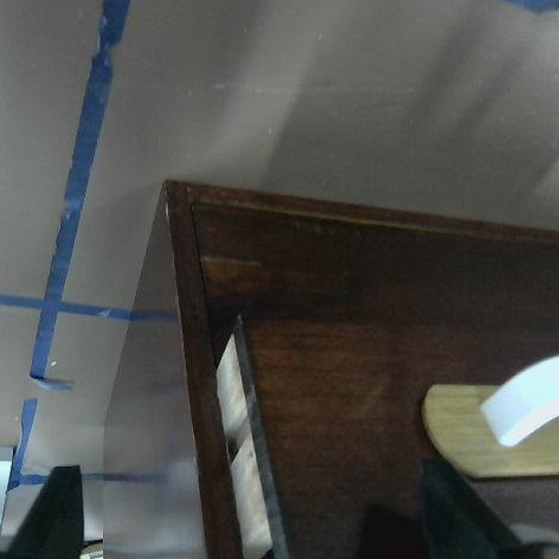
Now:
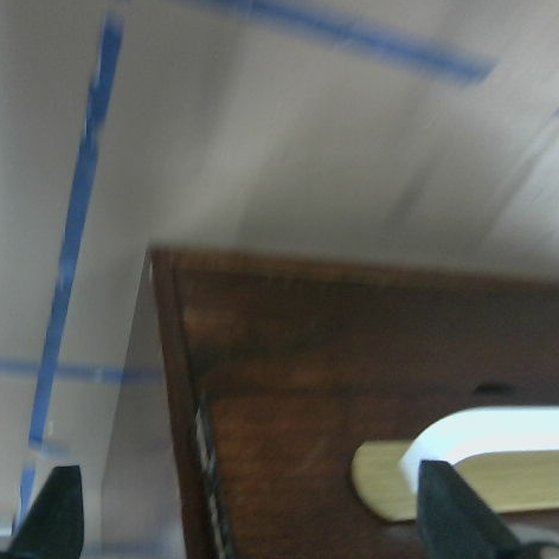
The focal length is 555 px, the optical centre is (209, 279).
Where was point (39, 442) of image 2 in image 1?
[41, 376]
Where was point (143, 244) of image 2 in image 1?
[159, 178]
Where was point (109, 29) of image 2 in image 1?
out of view
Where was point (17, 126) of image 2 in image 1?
[18, 34]
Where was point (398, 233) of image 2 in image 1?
[439, 177]
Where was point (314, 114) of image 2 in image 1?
[365, 36]
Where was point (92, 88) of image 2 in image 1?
out of view
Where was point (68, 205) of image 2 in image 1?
[76, 130]
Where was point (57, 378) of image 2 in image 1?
[60, 314]
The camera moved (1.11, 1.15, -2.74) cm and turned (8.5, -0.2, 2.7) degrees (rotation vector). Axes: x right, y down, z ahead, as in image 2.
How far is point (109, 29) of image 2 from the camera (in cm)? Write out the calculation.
In image 1: out of view, so can't triangulate
Depth ≈ 23.8 cm
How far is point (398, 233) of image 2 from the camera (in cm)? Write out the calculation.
In image 1: (439, 177)
Lens distortion: small
Without the rotation = (439, 177) rotated by (-8.5, 0.2, -2.7) degrees = (434, 250)
Shift in x = 434 - 398 = 36 px
Pixels from centre = 434 - 209 = 225 px
Depth = (focal length · move right - pixels from centre · move ahead) / shift = (555 · 1.11 - 225 · (-2.74)) / 36 = (616.05 - (-616.5)) / 36 = 1232.55 / 36 = 34.2 cm
